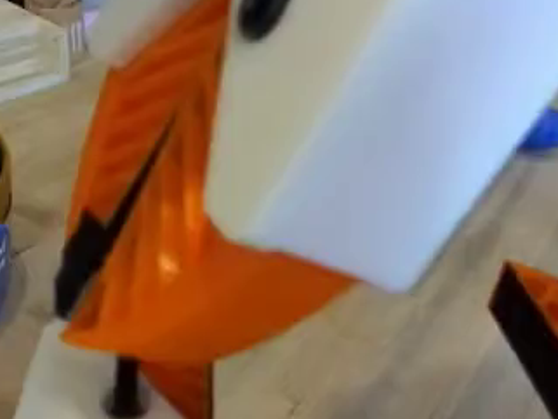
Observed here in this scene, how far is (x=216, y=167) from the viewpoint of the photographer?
4.21 inches

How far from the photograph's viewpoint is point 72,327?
0.113 meters

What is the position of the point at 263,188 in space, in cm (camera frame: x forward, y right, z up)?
(9.7, -0.3, 0.3)

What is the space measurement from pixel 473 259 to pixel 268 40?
426 millimetres

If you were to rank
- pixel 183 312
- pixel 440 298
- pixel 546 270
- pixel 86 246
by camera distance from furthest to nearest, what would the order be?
pixel 546 270
pixel 440 298
pixel 86 246
pixel 183 312

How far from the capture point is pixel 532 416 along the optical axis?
0.381m

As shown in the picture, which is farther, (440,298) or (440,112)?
(440,298)

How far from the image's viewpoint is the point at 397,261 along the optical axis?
110mm

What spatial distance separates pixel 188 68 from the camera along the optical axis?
148 millimetres

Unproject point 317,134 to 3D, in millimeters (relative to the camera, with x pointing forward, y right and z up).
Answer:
(94, 5, 11)

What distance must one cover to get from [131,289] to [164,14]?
0.065 m

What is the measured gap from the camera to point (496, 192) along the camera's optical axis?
589 millimetres

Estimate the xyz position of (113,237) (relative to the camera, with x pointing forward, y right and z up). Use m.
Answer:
(0.150, -0.040, -0.007)

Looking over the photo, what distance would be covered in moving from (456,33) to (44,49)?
0.606m

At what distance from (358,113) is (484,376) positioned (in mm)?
347

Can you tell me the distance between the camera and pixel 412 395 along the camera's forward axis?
379mm

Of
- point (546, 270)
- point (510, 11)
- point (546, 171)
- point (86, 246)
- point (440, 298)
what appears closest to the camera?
point (510, 11)

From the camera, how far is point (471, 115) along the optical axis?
101 millimetres

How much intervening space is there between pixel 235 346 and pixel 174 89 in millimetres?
63

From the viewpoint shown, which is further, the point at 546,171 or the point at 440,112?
the point at 546,171

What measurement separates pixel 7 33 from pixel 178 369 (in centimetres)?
58.0

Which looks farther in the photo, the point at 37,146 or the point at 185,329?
the point at 37,146

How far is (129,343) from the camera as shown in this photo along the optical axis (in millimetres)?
118
